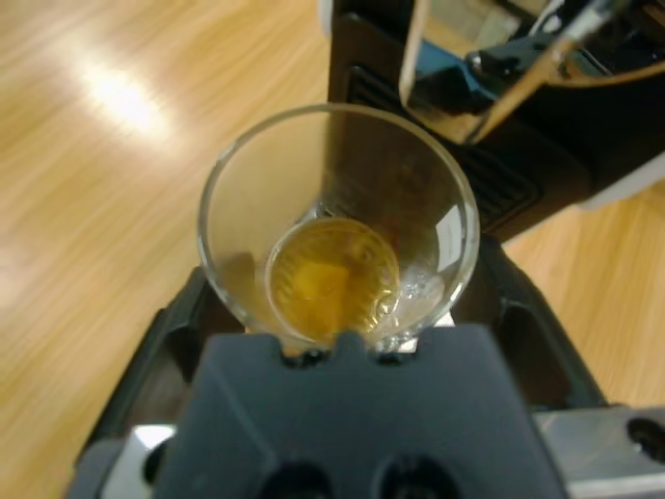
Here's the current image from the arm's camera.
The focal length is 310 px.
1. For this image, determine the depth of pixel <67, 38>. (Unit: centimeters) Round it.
Roughly 21cm
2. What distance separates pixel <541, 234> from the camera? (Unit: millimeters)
Roughly 222mm
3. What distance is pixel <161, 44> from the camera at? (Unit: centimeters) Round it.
Roughly 22cm
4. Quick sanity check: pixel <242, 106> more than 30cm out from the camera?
No
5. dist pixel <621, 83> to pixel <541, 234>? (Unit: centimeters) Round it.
Roughly 18cm
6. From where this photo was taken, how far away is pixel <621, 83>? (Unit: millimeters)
Roughly 61mm
